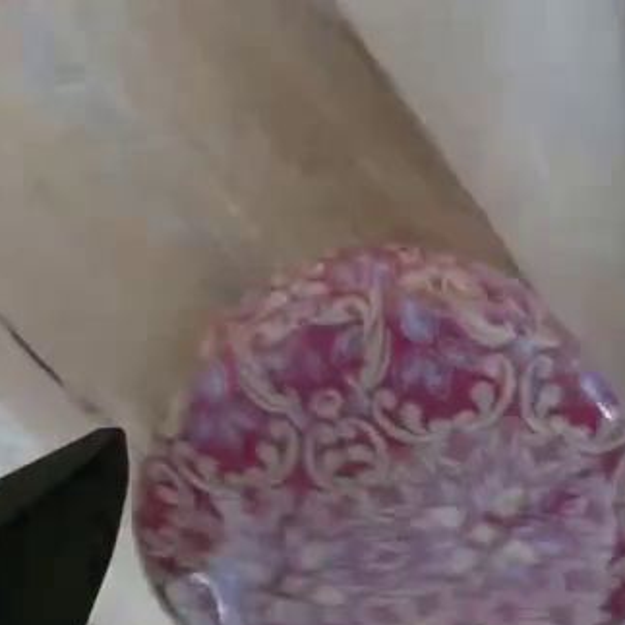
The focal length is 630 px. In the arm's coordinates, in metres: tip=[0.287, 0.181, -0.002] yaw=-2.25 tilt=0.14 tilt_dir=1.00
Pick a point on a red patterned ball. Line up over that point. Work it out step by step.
Red patterned ball: pixel (399, 465)
Where the gripper would land: (358, 456)
Gap right in the image ≈ 0.007 m
Gap up in the image ≈ 0.017 m
Image right, in the arm's axes = (cos(yaw), sin(yaw)) = (cos(-2.25), sin(-2.25)) = (-0.628, -0.778)
Image up, in the arm's axes = (-sin(yaw), cos(yaw)) = (0.778, -0.628)
Move = gap right × image right + gap up × image up = 0.007 × (-0.628, -0.778) + 0.017 × (0.778, -0.628) = (0.009, -0.016) m
Goal = tip + move = (0.287, 0.181) + (0.009, -0.016) = (0.296, 0.165) m
Length of the move = √(0.009² + (-0.016)²) = 0.018 m
Lined up before the move (within 0.02 m)? 0.018 < 0.02, so yes
